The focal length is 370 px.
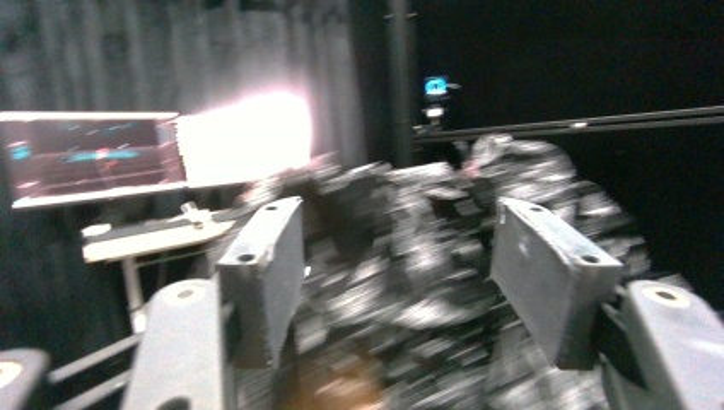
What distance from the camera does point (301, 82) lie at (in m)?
2.05

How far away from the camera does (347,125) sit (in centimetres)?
219.6

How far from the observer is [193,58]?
1763 millimetres

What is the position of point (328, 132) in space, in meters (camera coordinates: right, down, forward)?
(-0.184, -0.419, 2.148)

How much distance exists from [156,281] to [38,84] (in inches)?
37.88

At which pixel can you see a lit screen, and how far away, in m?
(89,158), 1.460 m

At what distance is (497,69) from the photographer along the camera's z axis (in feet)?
4.06

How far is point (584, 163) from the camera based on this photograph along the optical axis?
42.67 inches

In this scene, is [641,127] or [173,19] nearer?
[641,127]

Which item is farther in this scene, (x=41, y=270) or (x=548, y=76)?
(x=41, y=270)

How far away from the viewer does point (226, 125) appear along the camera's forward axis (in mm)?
1742

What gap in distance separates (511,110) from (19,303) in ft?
6.86

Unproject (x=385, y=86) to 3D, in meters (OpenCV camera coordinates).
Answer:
(0.108, -0.520, 1.624)

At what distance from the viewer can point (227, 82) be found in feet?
6.10

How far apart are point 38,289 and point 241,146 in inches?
41.37

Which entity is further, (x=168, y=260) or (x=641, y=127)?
(x=168, y=260)

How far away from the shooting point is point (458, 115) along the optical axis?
1397 mm

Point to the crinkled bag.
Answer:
[427, 257]

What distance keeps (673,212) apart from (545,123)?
399mm
